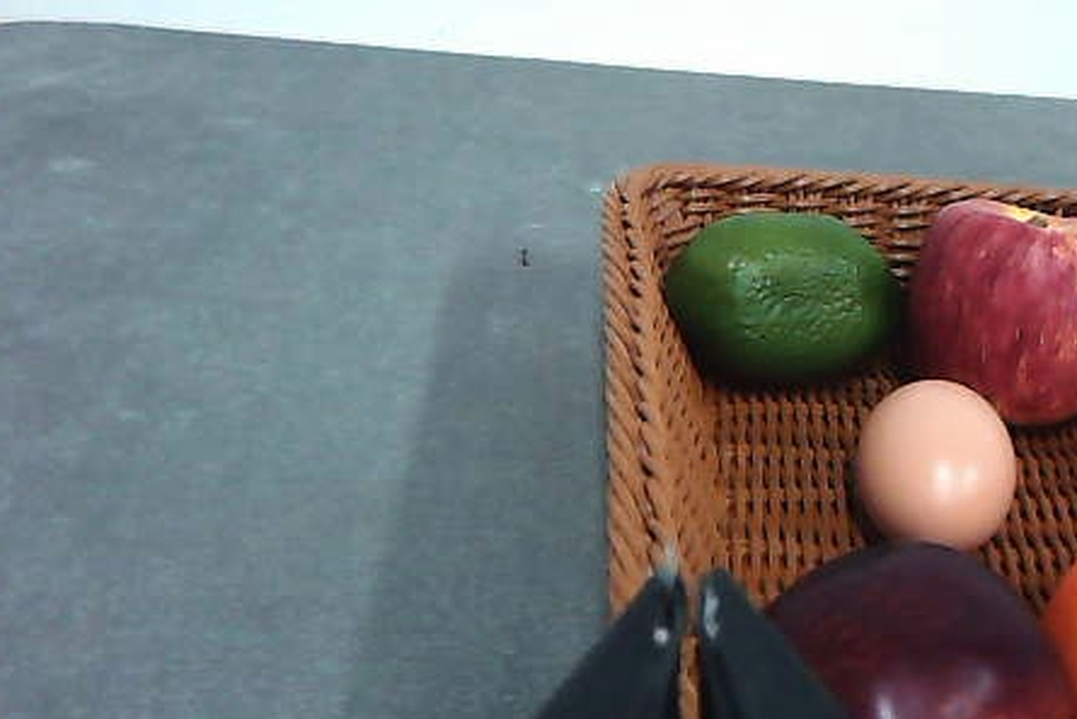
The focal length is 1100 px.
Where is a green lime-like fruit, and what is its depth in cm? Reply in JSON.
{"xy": [782, 294], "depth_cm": 34.9}
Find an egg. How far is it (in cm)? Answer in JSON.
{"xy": [935, 461], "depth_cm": 29.1}
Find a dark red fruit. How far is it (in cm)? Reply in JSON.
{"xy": [940, 671], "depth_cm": 19.7}
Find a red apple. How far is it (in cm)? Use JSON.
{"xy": [1024, 308], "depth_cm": 33.6}
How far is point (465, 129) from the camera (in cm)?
59.1
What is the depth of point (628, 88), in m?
0.681
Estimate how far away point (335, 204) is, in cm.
49.2
